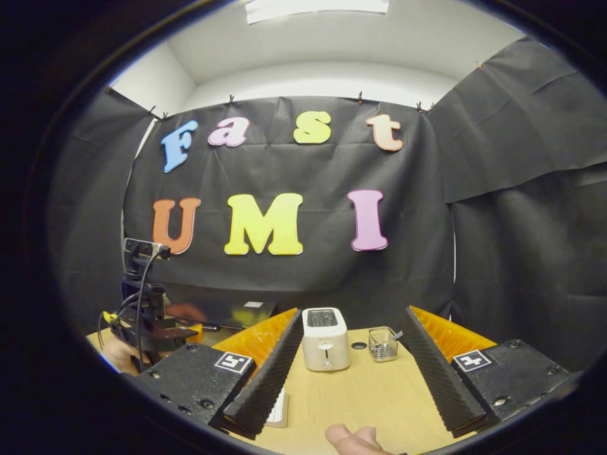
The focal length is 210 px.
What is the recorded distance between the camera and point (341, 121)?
983 millimetres

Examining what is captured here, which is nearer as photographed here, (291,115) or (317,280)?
(317,280)

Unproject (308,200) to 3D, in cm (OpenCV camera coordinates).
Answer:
(2.0, -13.9, 92.5)

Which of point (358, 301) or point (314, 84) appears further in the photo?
point (314, 84)

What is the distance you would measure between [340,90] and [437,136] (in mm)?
714

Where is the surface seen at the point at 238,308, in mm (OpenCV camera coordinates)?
(-217, 281, 569)

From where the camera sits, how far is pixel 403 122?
3.084 ft

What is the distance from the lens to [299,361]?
0.515 meters

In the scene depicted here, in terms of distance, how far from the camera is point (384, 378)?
1.211 feet

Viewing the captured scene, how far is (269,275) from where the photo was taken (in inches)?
34.16

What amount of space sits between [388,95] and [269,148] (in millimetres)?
913

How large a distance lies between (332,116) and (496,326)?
1426mm

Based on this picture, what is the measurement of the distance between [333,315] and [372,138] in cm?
96.8

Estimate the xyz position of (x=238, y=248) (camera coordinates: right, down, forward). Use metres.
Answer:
(-0.304, 0.103, 0.898)

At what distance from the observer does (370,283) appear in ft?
2.735

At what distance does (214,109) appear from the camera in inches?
39.78

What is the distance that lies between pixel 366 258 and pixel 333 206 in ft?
1.002

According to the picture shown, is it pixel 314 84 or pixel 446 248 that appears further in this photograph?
pixel 314 84

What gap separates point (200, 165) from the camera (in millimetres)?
962

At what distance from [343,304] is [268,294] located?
33.4cm

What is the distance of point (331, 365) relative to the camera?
1.431 feet
